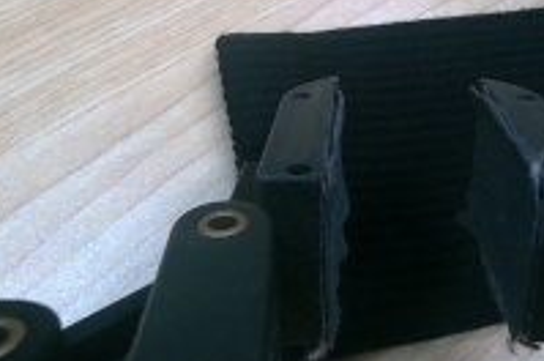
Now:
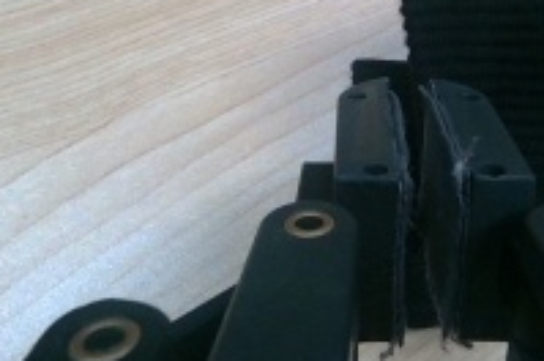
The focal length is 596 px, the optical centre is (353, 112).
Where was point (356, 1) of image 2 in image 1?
out of view
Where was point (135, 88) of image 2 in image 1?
[8, 124]
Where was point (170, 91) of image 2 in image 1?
[52, 122]
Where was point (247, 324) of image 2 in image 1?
on the gripper
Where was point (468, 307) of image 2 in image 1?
on the gripper
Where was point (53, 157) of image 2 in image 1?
out of view
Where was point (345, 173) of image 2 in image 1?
on the gripper
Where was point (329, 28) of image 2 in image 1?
[246, 19]
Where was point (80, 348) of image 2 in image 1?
on the gripper
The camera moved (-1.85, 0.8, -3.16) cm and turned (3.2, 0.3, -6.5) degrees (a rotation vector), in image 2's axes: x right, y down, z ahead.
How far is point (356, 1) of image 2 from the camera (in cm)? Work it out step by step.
In image 1: out of view, so can't triangulate
Depth by eye ≈ 19.2 cm
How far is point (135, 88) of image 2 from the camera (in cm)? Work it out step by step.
In image 1: (8, 124)
Lens distortion: small
With the camera's turn undone = (8, 124) rotated by (-3.2, -0.3, 6.5) degrees = (3, 118)
Parallax in x = 3 - 135 = -132 px
Pixels from centre = 3 - 353 = -350 px
Depth = (focal length × move right - pixels from centre × move ahead) / parallax = (596 × (-1.85) - (-350) × (-3.16)) / (-132) = (-1102.6 - 1106) / (-132) = -2208.6 / (-132) = 16.7 cm
